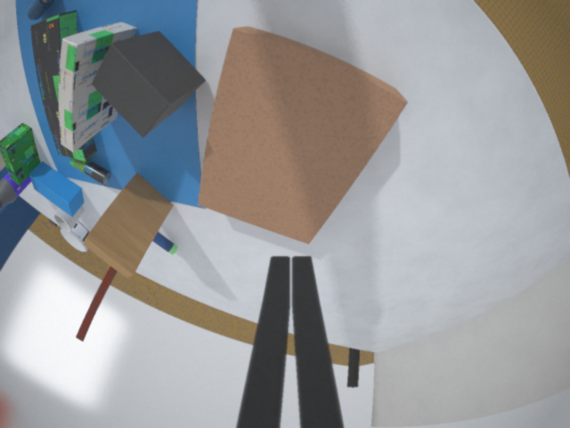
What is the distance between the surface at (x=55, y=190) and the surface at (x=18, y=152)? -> 105 mm.
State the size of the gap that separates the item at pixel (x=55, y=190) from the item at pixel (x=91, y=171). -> 70 mm.
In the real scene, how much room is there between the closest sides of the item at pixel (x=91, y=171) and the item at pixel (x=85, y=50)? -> 89 mm.
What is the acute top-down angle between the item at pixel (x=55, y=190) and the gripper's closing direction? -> 32°.
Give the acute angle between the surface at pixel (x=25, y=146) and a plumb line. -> 0°.
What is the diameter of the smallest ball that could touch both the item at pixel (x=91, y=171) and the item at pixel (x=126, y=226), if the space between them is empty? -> 36 mm.
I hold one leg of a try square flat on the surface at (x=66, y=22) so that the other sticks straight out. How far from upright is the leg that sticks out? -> 90°.
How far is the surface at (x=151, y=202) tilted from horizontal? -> 90°.
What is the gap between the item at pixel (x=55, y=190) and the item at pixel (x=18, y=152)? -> 9 mm.
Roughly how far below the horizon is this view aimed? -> 44°.
